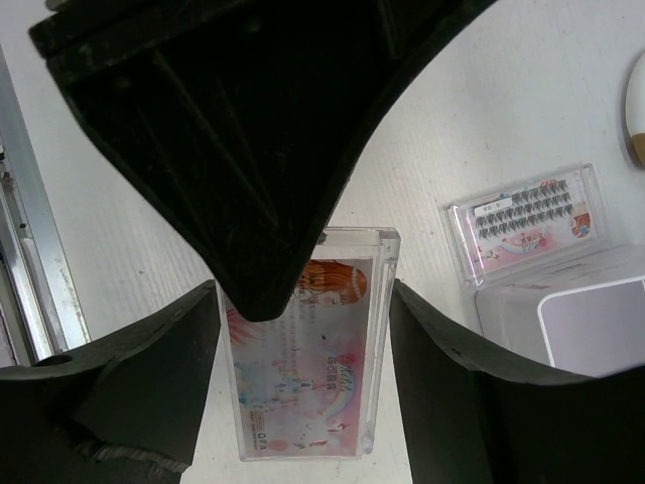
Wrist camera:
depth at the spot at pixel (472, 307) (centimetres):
29
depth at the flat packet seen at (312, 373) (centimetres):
15
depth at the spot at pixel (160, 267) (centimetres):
25
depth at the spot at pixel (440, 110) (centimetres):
29
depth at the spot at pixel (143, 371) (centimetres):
8
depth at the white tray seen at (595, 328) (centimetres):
29
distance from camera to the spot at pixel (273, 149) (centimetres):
8
